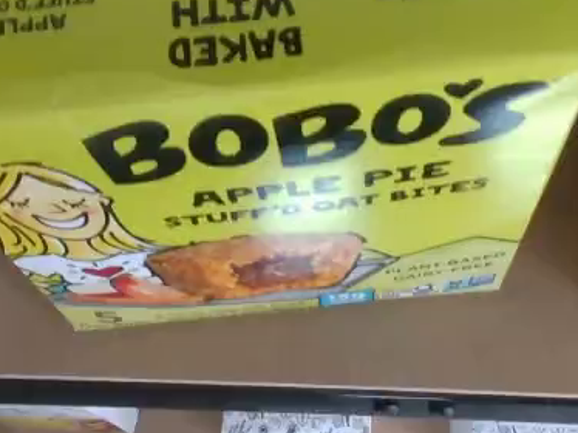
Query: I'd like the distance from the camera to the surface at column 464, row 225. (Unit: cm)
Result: The depth is 27.2 cm.
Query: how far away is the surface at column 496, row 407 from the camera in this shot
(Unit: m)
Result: Depth: 0.346 m.
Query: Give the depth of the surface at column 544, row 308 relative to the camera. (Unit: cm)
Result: About 32.9 cm.
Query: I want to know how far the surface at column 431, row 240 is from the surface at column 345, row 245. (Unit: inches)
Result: roughly 1.0 in
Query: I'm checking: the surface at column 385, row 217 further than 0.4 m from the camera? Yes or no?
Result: no
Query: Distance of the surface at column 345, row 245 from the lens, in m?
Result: Around 0.275 m.
